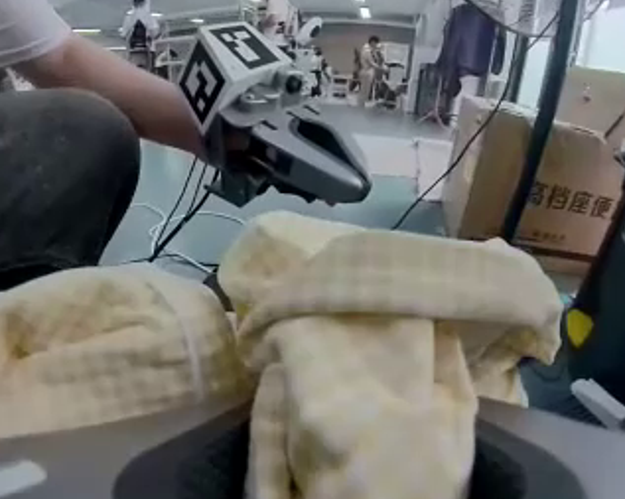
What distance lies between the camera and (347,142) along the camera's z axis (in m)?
0.255

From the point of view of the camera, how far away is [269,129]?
0.776 feet

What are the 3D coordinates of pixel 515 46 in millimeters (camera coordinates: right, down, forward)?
(1764, -1828, 1980)

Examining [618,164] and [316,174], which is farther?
[618,164]

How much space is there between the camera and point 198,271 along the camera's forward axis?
0.882 meters

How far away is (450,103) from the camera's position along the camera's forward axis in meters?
2.696

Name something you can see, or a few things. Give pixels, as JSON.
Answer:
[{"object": "cloth", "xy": [367, 387]}]

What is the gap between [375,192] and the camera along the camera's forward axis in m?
1.475

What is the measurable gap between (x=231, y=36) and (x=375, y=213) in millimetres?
1091

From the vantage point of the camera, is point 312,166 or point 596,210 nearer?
point 312,166

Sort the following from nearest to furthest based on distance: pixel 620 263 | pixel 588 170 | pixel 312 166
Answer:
pixel 312 166, pixel 620 263, pixel 588 170

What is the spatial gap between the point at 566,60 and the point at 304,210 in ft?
3.345

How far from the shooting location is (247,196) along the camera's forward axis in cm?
30.4

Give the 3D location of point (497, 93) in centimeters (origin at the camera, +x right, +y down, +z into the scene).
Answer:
(174.8, -150.8, 233.7)

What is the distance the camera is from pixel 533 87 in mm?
1758

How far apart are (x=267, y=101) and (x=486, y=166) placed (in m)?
0.733

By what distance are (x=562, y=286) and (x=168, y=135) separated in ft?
3.696

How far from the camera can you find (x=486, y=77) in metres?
2.297
